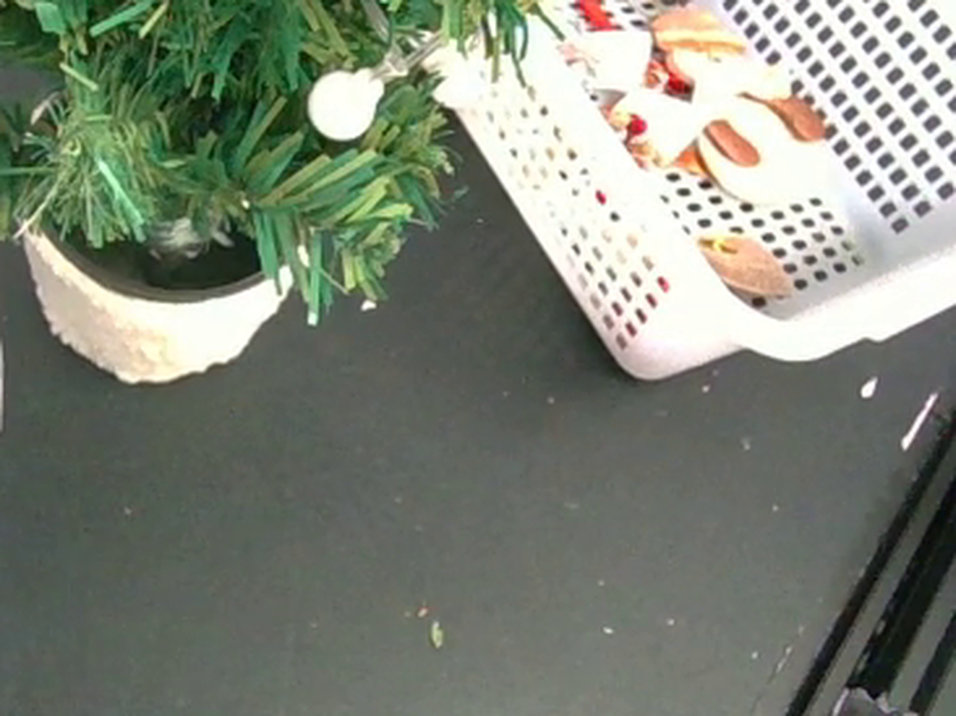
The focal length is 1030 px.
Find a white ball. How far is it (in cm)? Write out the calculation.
Position in the image: (348, 95)
Opposite edges: (309, 105), (377, 105)
Apparent size = 377 - 309 = 68 px
Physical size ≈ 1.6 cm
Distance from the camera = focal length × physical size / apparent size = 1030 × 1.6 / 68 = 24.2 cm
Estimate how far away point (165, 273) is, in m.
0.358
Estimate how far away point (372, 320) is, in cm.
42.5
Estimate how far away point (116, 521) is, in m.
0.355
